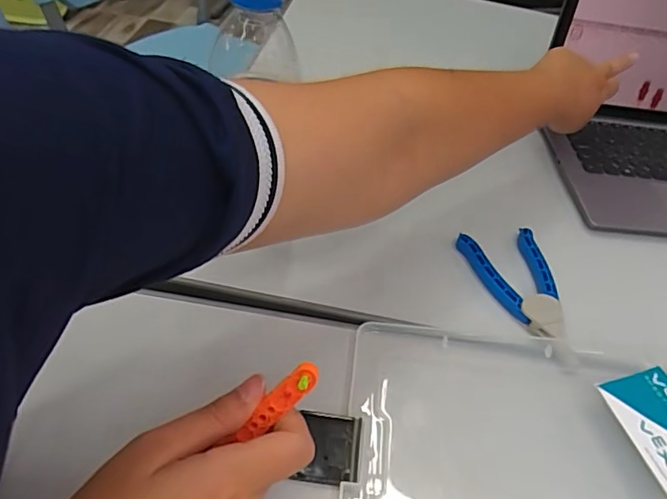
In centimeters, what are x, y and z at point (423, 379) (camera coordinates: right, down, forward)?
(6.1, 8.5, 35.5)

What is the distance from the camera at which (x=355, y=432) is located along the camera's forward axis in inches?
13.07

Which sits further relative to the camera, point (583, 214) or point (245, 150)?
point (583, 214)

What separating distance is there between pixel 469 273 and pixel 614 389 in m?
0.13

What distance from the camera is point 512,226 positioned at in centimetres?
45.3

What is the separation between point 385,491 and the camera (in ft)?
1.01

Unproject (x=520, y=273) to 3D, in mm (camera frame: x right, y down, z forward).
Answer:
(158, 19, 435)

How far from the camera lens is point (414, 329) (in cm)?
37.6

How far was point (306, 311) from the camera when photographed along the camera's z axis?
1.270 ft

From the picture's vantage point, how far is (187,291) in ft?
1.28

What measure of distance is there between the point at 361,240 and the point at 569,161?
0.805ft

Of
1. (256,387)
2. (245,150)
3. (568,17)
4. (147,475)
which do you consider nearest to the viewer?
(245,150)

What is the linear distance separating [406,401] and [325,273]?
0.11m

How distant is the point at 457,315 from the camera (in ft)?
1.27

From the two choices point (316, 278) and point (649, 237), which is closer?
point (316, 278)

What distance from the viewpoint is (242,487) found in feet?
0.81

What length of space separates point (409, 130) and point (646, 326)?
295 mm

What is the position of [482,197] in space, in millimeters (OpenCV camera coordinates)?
(138, -49, 469)

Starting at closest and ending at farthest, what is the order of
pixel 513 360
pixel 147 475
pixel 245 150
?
pixel 245 150, pixel 147 475, pixel 513 360

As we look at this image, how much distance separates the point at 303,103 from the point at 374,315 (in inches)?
7.09

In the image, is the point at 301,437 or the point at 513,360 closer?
the point at 301,437

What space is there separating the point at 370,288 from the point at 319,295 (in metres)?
0.04

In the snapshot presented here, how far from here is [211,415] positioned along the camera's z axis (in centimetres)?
27.1
